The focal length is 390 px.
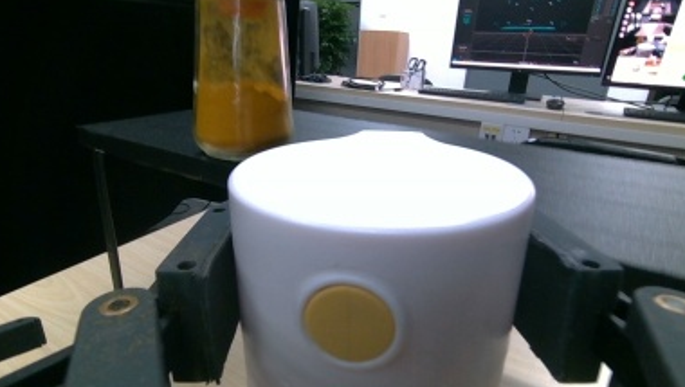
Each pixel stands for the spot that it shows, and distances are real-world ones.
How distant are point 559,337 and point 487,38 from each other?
75.28 inches

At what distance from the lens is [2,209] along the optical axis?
1.12m

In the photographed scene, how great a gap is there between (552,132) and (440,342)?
1.54 meters

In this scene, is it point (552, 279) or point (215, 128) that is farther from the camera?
point (215, 128)

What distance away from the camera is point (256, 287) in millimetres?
69

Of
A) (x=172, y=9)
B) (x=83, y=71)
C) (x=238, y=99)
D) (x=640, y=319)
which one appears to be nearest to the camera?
(x=640, y=319)

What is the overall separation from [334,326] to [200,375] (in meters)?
0.03

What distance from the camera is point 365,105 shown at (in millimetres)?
1700

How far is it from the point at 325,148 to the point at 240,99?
0.546ft

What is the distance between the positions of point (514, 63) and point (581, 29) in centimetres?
26.2

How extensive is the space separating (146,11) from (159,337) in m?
1.59

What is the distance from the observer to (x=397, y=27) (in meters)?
4.13

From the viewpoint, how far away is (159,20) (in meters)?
1.39

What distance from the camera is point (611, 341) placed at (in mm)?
70

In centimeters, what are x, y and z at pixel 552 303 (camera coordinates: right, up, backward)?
(4.1, -2.1, -7.6)

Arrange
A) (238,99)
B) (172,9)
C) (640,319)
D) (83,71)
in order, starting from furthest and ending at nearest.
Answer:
(172,9) → (83,71) → (238,99) → (640,319)

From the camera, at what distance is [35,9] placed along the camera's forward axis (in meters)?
1.08

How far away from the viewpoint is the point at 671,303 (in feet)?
0.21

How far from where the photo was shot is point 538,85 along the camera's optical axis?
1.85 meters

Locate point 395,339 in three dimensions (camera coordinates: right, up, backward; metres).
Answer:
(0.008, -0.023, -0.061)

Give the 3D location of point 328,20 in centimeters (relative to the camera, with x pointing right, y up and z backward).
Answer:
(-15.3, 192.5, -437.2)

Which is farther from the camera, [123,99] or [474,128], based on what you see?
[474,128]
